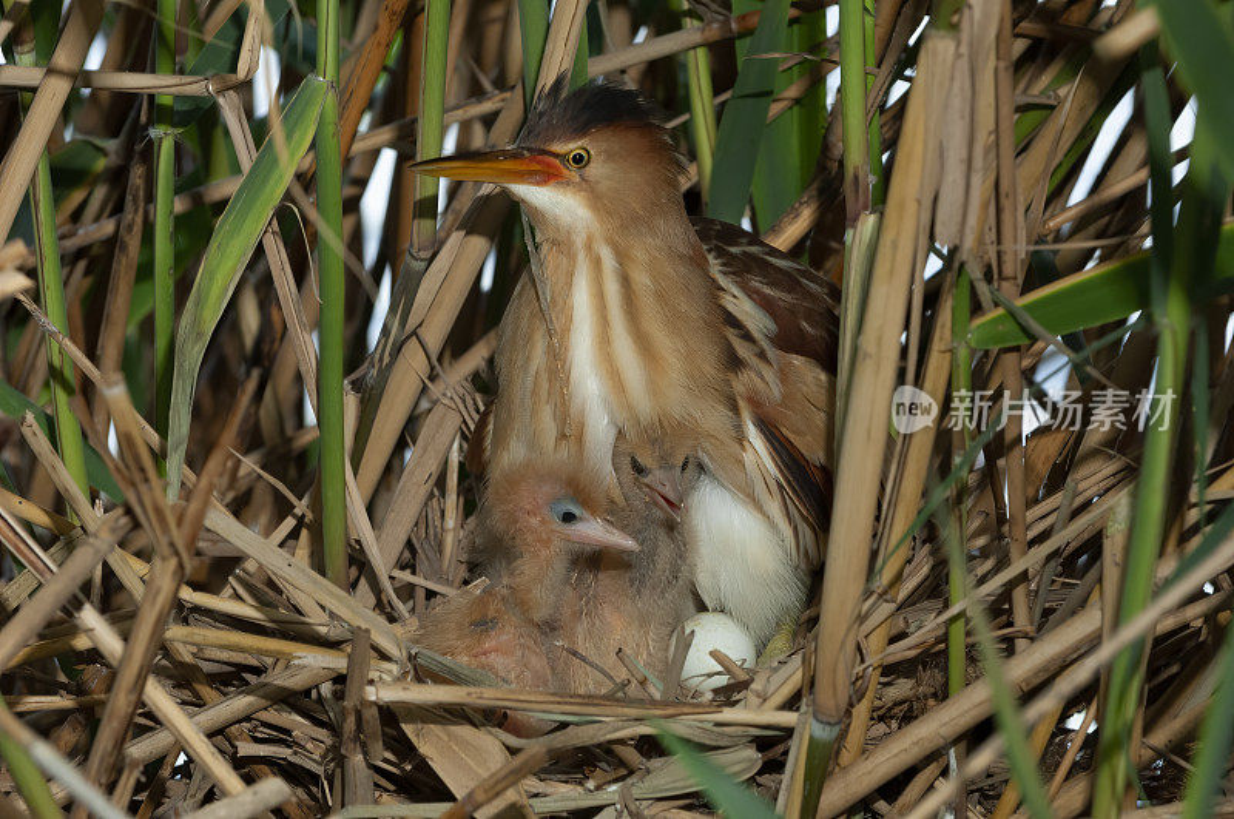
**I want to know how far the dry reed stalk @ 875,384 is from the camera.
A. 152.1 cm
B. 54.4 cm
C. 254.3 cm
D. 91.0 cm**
B. 54.4 cm

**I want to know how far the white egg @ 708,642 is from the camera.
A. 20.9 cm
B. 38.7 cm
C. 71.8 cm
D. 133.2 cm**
C. 71.8 cm

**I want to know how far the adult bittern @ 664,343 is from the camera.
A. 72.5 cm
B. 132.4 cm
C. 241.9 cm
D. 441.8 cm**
A. 72.5 cm

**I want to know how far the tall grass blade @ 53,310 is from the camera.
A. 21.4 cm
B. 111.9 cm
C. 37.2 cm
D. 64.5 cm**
D. 64.5 cm

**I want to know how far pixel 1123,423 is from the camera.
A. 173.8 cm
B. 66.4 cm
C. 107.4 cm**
B. 66.4 cm

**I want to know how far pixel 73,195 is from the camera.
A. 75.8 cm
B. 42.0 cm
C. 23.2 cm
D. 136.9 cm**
A. 75.8 cm

